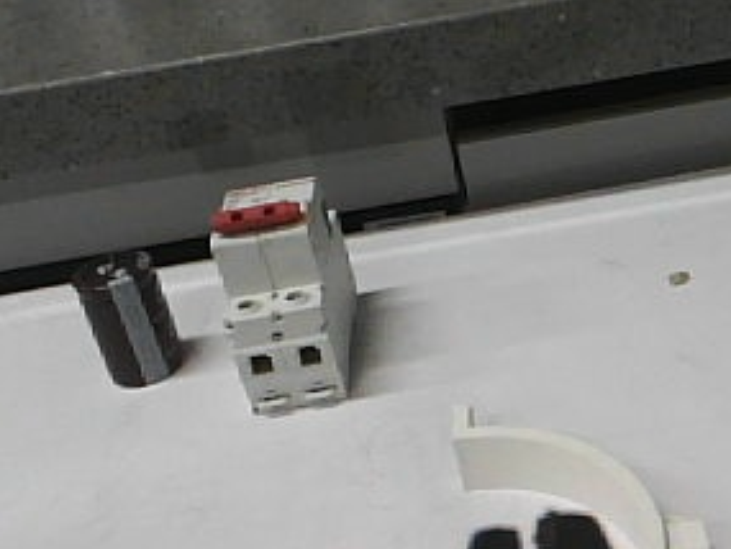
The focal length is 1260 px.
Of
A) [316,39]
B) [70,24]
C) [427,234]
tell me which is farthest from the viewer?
[70,24]

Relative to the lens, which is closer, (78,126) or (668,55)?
(668,55)

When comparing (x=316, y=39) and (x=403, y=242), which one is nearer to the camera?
(x=316, y=39)

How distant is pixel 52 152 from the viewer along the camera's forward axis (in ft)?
1.84

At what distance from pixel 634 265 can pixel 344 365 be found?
126mm

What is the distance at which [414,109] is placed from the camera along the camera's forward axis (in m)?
0.54

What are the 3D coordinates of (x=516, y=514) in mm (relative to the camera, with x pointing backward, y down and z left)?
(-392, 75, -47)

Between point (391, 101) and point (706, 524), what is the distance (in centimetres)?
24.2

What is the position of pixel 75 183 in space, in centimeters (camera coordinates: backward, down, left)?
(-57.9, -4.0, 12.6)

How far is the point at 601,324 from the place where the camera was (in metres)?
0.47

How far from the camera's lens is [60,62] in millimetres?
571

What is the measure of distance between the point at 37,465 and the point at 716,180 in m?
0.31

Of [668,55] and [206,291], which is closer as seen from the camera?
[668,55]

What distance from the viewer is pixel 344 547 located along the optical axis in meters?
0.40

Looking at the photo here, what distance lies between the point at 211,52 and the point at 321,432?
0.18 m

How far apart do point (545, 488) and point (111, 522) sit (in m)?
0.15

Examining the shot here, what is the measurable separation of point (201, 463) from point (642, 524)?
0.562ft

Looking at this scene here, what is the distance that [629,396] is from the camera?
1.412 feet

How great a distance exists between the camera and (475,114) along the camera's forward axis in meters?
0.58

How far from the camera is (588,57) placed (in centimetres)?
51.9

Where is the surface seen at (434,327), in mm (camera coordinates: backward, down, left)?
(-501, 21, -27)

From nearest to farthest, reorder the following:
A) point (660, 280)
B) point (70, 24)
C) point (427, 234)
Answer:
point (660, 280), point (427, 234), point (70, 24)

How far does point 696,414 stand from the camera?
0.41m
